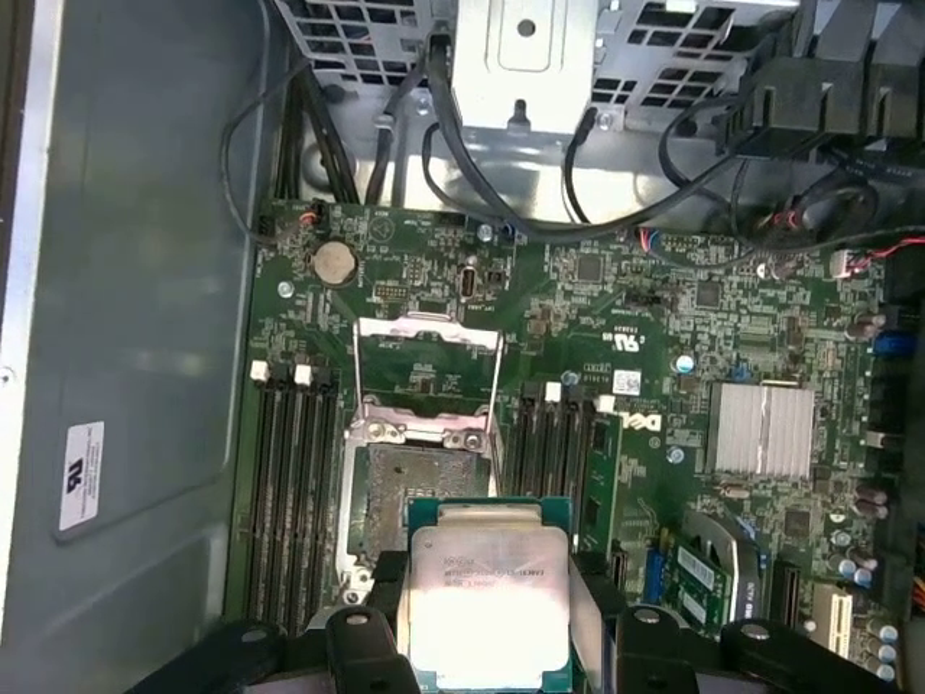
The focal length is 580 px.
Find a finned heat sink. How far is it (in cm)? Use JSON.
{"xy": [762, 428], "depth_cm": 26.4}
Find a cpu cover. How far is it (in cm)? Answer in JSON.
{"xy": [393, 330], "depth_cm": 23.4}
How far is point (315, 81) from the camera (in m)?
0.284
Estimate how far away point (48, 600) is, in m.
0.160
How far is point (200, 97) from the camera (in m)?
0.217
